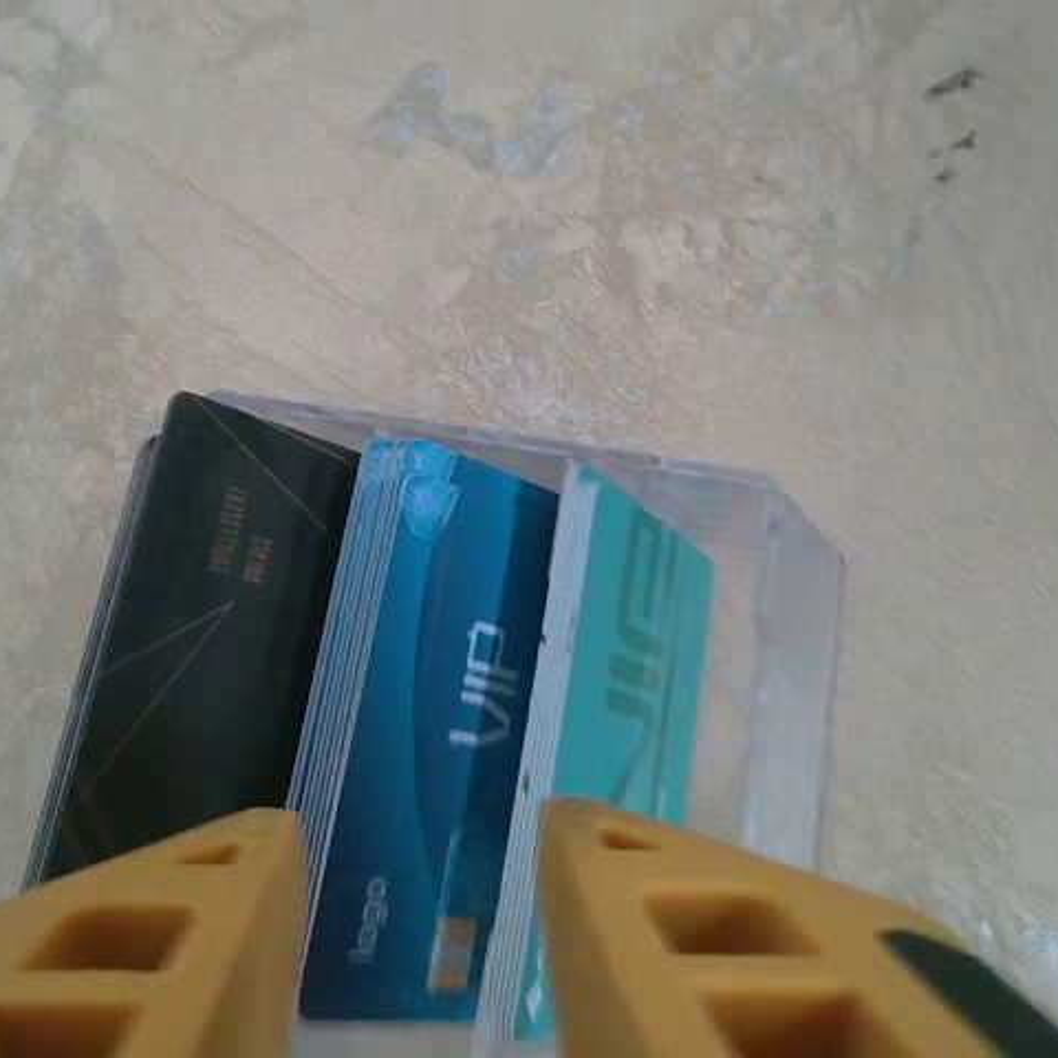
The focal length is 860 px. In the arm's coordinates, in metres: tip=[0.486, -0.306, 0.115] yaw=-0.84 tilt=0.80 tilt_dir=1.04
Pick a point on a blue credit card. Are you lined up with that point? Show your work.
Blue credit card: at (411, 871)
Going straight down, the gripper lands at: (502, 820)
Error right in the image ~ -0.013 m
Error up in the image ~ -0.007 m
Image right, in the arm's axes = (cos(yaw), sin(yaw)) = (cos(-0.84), sin(-0.84)) = (0.667, -0.745)
Image up, in the arm's axes = (-sin(yaw), cos(yaw)) = (0.745, 0.667)
Move = error right * image right + error up * image up = -0.013 * (0.667, -0.745) + (-0.007) * (0.745, 0.667) = (-0.014, 0.005) m
New position = tip + move = (0.486, -0.306) + (-0.014, 0.005) = (0.472, -0.301) m
Distance to move = sqrt((-0.014)**2 + 0.005**2) = 0.015 m
Lined up (within 0.02 m)? 0.015 < 0.02, so yes
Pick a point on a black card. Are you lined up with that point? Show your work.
Black card: at (181, 732)
Going straight down, the gripper lands at: (502, 820)
Error right in the image ~ -0.047 m
Error up in the image ~ 0.013 m
Image right, in the arm's axes = (cos(yaw), sin(yaw)) = (cos(-0.84), sin(-0.84)) = (0.667, -0.745)
Image up, in the arm's axes = (-sin(yaw), cos(yaw)) = (0.745, 0.667)
Move = error right * image right + error up * image up = -0.047 * (0.667, -0.745) + 0.013 * (0.745, 0.667) = (-0.022, 0.044) m
New position = tip + move = (0.486, -0.306) + (-0.022, 0.044) = (0.464, -0.262) m
Distance to move = sqrt((-0.022)**2 + 0.044**2) = 0.049 m
Lined up (within 0.02 m)? 0.049 >= 0.02, so no
